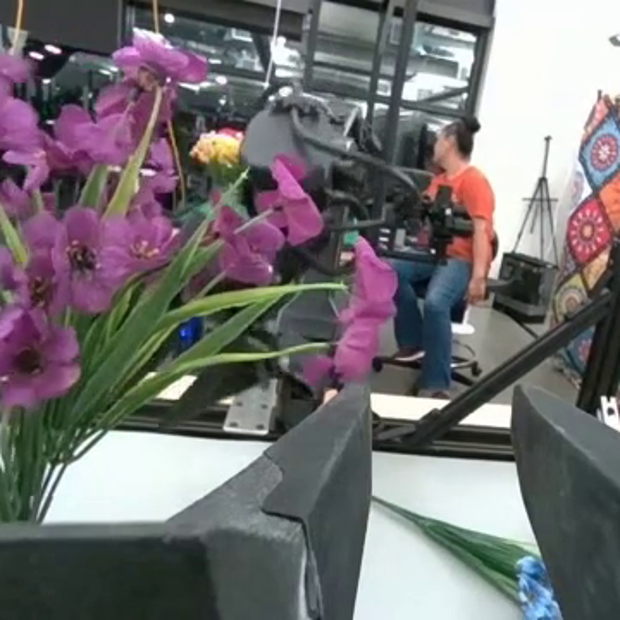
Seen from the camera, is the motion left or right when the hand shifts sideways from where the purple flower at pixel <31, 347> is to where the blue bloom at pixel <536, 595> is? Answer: right
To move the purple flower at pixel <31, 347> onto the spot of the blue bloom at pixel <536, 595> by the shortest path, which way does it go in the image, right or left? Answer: right
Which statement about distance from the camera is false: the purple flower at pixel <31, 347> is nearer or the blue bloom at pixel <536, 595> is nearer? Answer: the blue bloom is nearer
